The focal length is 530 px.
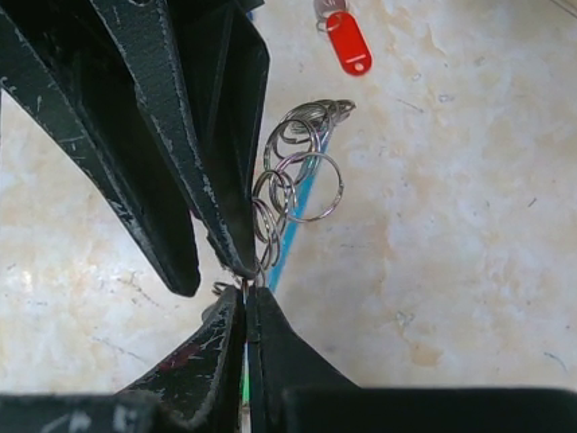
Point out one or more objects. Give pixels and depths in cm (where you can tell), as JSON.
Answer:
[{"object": "red plastic tag", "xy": [344, 35], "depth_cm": 37.5}, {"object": "thin light-blue plastic tag", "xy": [303, 192]}]

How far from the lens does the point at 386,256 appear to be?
1.140 ft

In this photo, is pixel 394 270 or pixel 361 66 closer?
pixel 394 270

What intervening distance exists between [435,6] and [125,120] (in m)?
0.306

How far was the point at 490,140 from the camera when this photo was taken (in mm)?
366

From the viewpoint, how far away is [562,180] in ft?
1.190

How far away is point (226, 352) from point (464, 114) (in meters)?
0.316

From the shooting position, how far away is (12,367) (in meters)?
0.324

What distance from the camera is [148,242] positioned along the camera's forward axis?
14.4 centimetres

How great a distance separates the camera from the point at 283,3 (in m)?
0.381

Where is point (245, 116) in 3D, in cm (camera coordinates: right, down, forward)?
(-1.4, -3.2, 16.9)

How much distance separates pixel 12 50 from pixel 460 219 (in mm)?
295

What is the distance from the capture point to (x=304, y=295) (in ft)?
1.116

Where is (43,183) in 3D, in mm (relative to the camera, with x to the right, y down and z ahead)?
(-166, -22, 348)

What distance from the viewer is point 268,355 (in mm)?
93

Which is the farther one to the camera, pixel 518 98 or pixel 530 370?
pixel 518 98

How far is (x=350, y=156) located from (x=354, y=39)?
85 mm
